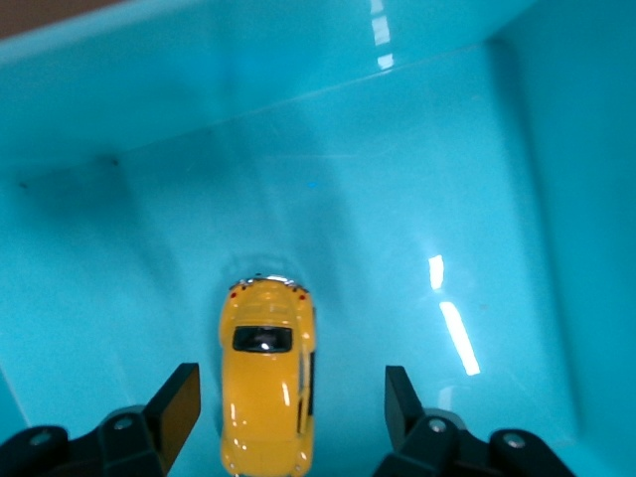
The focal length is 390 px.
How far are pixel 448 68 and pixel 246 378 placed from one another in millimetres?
175

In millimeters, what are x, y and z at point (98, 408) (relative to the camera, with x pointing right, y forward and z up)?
(-124, 214, -95)

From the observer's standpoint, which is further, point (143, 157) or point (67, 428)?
point (67, 428)

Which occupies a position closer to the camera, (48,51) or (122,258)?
(48,51)

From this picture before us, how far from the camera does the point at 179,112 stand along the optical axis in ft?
0.515

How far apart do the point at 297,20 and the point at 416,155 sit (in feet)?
0.324

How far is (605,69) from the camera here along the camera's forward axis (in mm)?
135

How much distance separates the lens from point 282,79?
15.3 cm

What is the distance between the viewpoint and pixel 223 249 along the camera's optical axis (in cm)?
19.8

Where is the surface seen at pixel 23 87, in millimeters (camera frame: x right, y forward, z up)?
(-78, 101, 40)

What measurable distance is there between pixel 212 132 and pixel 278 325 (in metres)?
0.098

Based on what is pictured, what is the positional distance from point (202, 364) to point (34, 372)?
9.3 centimetres

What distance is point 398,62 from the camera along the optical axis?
0.575 feet

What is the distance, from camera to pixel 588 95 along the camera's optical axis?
14.6cm

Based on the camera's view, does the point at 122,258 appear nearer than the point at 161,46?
No

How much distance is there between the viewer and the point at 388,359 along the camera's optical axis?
0.208 metres

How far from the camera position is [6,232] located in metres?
0.196
